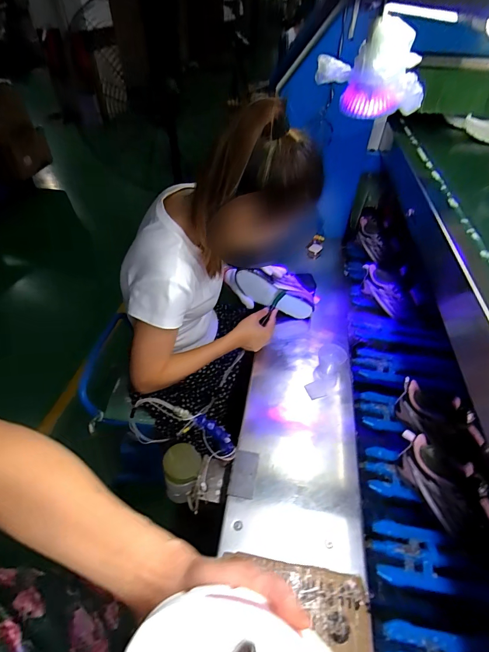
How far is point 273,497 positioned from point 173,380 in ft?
0.988

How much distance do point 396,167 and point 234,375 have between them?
73.9 cm

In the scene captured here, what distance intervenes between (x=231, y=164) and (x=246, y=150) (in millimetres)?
29

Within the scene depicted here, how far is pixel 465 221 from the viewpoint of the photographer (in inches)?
20.60

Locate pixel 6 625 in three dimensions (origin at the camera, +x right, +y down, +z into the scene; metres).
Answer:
(-0.216, 0.272, 0.307)

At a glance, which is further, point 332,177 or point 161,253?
point 332,177

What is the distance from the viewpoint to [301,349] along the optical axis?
32.70 inches

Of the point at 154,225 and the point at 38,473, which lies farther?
the point at 154,225

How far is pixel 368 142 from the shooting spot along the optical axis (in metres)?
0.902

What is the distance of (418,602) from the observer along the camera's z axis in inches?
25.99

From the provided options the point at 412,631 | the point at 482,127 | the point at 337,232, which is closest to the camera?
the point at 412,631

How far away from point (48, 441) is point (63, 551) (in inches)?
3.73

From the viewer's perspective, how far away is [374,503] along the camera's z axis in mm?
802

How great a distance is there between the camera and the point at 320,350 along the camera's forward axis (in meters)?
0.812

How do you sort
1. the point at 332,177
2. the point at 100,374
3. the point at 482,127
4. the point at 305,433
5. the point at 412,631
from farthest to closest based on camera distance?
the point at 100,374 > the point at 332,177 > the point at 482,127 > the point at 305,433 > the point at 412,631

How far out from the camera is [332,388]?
74.7 cm

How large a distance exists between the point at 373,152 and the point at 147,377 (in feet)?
2.746

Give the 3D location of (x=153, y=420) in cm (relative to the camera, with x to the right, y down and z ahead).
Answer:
(-25.2, 26.2, 93.8)

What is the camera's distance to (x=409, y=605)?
663 millimetres

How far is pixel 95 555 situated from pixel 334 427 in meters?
0.520

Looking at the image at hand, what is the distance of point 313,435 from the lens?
69.1 cm

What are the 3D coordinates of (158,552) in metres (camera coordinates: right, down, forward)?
(-0.073, 0.193, 0.287)

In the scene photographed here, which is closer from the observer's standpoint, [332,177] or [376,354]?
[376,354]
